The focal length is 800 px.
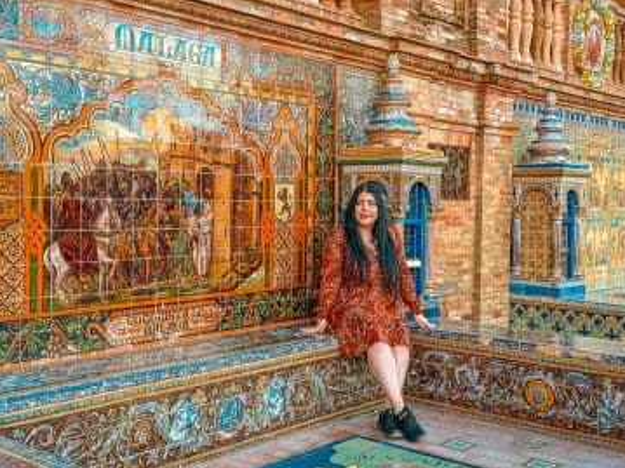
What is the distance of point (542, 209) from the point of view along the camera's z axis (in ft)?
29.0

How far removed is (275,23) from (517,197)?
417cm

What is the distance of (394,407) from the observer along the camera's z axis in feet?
17.5

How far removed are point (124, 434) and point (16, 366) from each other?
847 millimetres

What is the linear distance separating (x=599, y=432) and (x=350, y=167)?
277 cm

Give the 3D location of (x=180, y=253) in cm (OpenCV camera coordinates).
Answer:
(-91, 13, 552)

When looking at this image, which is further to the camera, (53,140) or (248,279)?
(248,279)

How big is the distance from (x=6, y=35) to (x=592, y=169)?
7.79 metres

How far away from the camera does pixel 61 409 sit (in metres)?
3.93

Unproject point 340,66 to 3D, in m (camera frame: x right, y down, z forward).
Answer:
(0.23, -1.39, 6.64)

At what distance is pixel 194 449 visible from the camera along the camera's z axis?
183 inches

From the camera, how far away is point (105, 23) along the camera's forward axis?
4.99 meters

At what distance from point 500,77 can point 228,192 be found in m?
3.54

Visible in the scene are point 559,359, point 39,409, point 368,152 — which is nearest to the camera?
point 39,409

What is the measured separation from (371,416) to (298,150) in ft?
7.01

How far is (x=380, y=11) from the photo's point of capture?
22.2 ft

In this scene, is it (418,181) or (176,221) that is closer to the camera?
(176,221)

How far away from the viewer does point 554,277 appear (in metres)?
8.72

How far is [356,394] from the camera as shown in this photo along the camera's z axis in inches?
230

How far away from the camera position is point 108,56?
5.01 meters

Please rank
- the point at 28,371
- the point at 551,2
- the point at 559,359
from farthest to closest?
1. the point at 551,2
2. the point at 559,359
3. the point at 28,371

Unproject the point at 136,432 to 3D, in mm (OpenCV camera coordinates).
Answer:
(-940, 1060, 4296)
